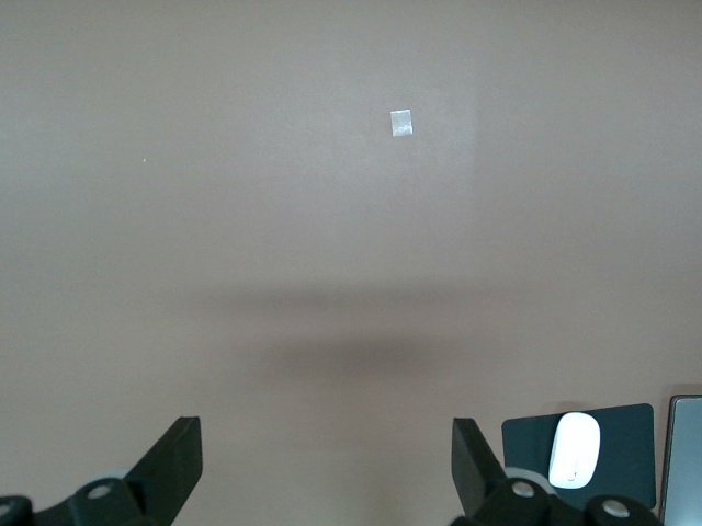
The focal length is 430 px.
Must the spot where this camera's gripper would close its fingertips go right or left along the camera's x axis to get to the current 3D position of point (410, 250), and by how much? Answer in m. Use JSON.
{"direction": "right", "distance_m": 0.083}

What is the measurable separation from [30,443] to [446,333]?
2.005 ft

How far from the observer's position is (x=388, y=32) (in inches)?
19.80

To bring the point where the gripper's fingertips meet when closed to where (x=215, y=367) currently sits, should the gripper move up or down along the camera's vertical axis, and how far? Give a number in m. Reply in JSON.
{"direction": "down", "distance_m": 0.074}

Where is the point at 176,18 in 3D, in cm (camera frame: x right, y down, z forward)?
(-21.4, -30.0, 50.6)

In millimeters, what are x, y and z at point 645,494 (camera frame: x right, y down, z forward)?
(408, 319, 591)

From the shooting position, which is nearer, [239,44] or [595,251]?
[239,44]

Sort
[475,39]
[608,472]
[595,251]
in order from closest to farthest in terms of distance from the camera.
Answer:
[475,39]
[595,251]
[608,472]

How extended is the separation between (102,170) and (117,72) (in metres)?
0.121

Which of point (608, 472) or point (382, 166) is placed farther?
point (608, 472)

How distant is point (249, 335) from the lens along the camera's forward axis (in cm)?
57.1

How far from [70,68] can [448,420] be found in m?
0.664

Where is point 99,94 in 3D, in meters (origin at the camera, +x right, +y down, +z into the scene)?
(-0.317, -0.215, 0.523)

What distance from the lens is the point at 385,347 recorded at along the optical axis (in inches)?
22.42

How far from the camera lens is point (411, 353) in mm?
570

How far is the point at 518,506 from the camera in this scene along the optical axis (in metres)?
0.097

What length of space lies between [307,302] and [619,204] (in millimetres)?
416

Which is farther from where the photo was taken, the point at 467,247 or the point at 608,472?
the point at 608,472

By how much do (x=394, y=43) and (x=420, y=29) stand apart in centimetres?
3.5

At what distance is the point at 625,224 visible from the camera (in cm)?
53.5

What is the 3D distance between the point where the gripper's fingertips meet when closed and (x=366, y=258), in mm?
394

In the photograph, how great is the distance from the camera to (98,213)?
1.796 feet

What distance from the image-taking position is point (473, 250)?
1.789ft

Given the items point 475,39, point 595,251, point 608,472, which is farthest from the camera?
point 608,472

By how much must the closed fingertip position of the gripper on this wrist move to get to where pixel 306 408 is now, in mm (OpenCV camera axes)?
(-56, 132, 422)

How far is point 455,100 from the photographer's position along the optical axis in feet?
1.688

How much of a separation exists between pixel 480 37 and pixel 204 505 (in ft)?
2.403
